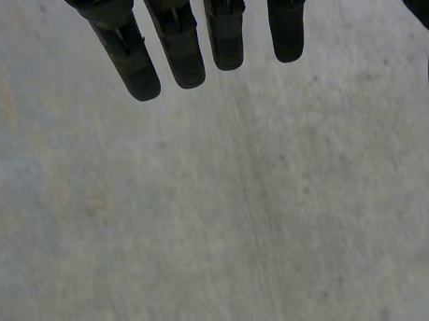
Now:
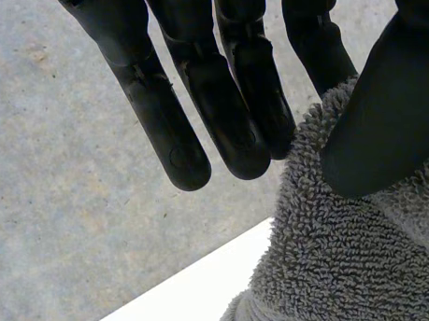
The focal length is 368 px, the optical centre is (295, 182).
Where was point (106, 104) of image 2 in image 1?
[143, 258]
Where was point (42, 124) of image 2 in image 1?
[77, 267]
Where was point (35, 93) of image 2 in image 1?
[82, 237]
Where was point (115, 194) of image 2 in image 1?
out of view
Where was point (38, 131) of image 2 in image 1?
[72, 273]
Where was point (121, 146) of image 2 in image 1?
[144, 301]
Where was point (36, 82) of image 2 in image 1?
[87, 227]
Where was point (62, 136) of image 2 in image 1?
[91, 282]
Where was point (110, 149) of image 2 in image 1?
[133, 303]
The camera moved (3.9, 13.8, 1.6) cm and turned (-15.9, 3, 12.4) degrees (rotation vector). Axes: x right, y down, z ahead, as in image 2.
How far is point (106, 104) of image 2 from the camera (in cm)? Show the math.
Match in image 1: (143, 258)
Lens distortion: small
Corrected for the turn = (143, 258) rotated by (15.9, -3, -12.4) degrees = (134, 189)
Shift in y = 189 - 104 = 85 px
Pixels from centre = 189 - 182 = 7 px
Depth = (focal length · move down - pixels from centre · move ahead) / shift = (368 · 13.8 - 7 · 1.6) / 85 = (5078.4 - 11.2) / 85 = 5067.2 / 85 = 59.6 cm
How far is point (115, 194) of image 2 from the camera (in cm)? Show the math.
Match in image 1: out of view, so can't triangulate
Depth ≈ 60.2 cm
